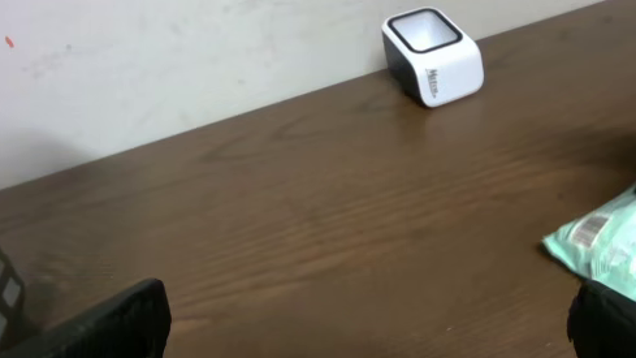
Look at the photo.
fingertips to the green packet at pixel x=627, y=244 ... 24.8cm.
